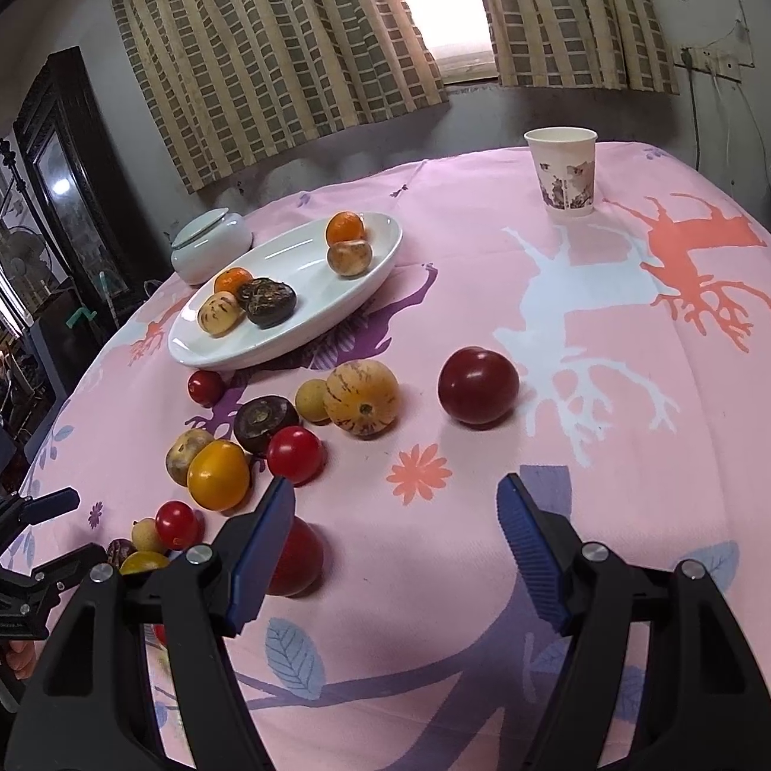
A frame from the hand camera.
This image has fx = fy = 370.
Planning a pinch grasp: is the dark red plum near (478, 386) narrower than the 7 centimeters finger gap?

yes

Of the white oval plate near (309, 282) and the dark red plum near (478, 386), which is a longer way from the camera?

I'd go with the white oval plate.

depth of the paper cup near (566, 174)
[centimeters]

It's roughly 26.6 centimeters from the lens.

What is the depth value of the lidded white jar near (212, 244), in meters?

Maybe 0.457 meters.

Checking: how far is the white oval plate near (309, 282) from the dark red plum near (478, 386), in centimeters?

approx 24.7 centimeters

